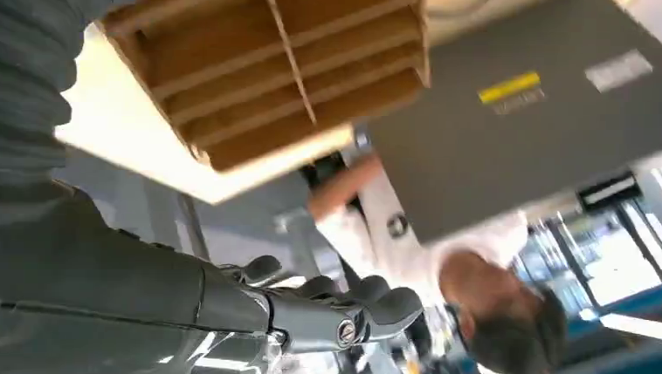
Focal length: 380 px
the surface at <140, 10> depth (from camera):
22.0 cm
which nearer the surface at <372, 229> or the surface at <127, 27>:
the surface at <127, 27>
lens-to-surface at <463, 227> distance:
38.8 cm
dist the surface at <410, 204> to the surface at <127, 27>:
30.3 cm
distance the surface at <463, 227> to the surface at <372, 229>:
68.3 cm
